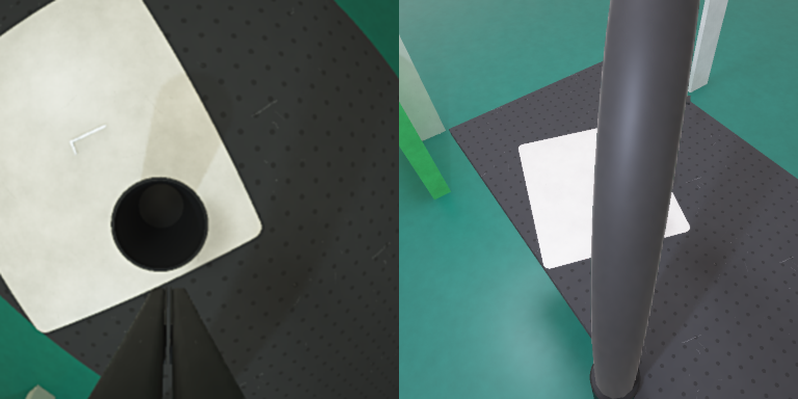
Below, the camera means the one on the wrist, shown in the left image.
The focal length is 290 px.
Taking depth into account, the hex key seen at x=85, y=136 and the cup seen at x=159, y=223 are 136 mm apart.
The hex key seen at x=85, y=136 has a depth from the camera of 318 mm.
The z-distance from the camera to point x=349, y=332 is 411 mm.
In camera coordinates, the cup seen at x=159, y=223 has a depth of 342 mm.
